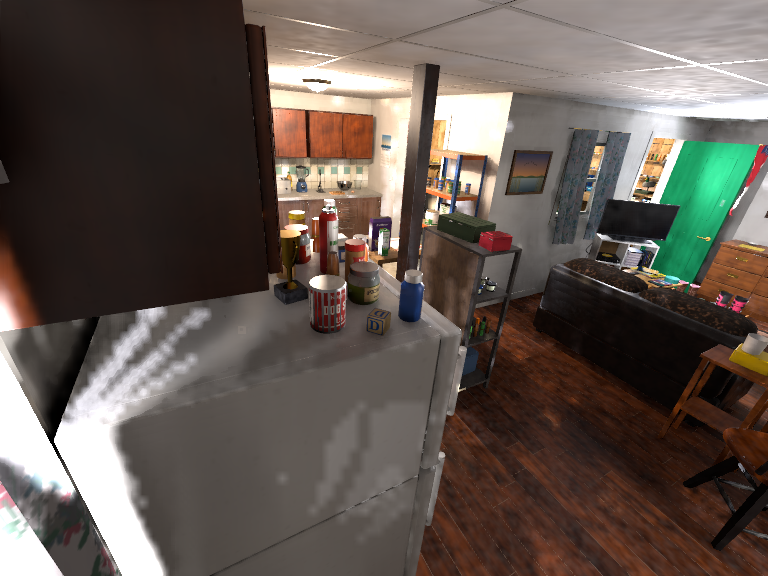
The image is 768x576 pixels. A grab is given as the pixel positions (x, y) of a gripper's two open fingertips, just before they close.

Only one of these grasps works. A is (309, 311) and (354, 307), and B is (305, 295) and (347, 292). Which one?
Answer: B

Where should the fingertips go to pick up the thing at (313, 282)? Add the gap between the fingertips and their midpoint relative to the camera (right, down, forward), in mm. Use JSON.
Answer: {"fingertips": [[305, 296], [349, 296]], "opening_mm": 90, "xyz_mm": [-114, 17, 692]}

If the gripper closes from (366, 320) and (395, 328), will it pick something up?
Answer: Yes

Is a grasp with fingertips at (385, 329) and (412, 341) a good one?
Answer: No

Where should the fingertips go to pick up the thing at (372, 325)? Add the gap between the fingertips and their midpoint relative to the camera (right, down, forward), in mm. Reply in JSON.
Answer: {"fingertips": [[365, 322], [392, 330]], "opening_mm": 60, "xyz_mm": [-11, 81, 713]}

